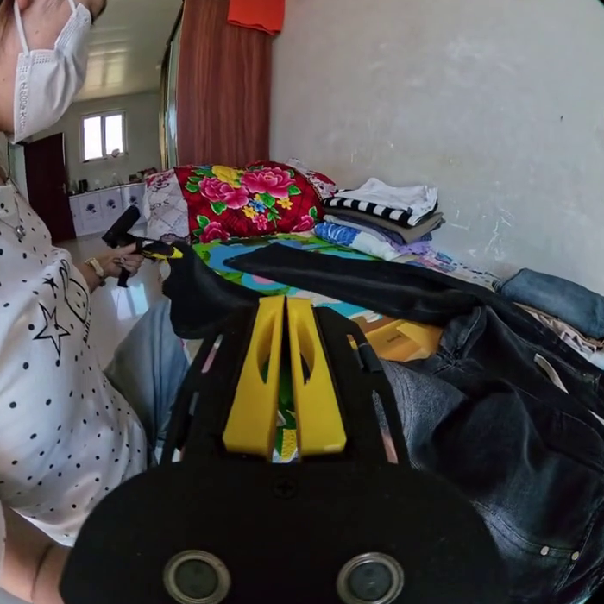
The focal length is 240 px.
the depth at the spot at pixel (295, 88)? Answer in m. 1.68 m
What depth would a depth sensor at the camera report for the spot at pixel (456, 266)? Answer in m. 1.26 m
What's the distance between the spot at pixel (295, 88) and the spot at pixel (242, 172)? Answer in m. 1.08 m
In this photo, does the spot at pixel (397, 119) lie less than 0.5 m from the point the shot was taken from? nope
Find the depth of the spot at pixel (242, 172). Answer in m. 1.54 m
